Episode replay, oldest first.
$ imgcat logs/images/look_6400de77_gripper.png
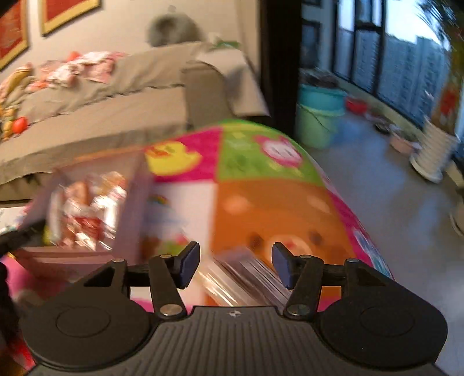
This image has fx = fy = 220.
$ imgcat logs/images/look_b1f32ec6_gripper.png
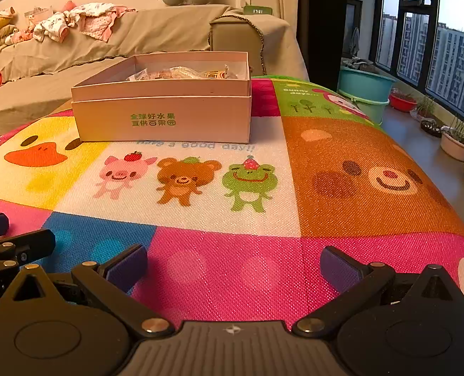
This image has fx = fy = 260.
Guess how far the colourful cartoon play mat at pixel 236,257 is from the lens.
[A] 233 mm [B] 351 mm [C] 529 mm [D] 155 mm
D
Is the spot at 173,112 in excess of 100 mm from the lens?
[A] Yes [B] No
A
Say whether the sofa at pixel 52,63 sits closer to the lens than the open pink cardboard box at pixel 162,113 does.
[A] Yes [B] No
B
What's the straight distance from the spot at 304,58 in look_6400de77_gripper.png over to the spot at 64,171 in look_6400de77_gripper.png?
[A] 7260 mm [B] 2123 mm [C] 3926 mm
C
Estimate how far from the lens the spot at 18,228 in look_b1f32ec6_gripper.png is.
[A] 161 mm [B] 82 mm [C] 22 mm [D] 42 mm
A
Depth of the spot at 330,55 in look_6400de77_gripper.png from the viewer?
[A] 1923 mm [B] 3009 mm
B
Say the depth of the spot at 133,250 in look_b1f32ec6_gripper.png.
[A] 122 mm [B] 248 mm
A
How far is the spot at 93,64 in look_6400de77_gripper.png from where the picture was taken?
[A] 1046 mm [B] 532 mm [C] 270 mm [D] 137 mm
A
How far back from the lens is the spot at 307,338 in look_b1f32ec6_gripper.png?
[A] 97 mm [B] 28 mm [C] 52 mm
C
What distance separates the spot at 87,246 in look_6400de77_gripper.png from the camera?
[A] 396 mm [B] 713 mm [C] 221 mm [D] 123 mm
C
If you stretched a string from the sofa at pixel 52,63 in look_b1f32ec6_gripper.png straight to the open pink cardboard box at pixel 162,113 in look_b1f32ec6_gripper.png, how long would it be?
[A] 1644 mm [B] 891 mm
A
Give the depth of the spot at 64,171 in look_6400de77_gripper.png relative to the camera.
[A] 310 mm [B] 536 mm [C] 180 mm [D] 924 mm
A
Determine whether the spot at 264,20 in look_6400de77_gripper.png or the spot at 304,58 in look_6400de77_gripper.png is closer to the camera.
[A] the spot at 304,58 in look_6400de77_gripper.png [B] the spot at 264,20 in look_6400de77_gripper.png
B
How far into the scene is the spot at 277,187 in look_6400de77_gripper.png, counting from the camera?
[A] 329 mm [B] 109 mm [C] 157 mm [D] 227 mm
A
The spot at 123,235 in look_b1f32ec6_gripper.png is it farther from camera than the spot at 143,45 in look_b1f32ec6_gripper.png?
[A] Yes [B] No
B
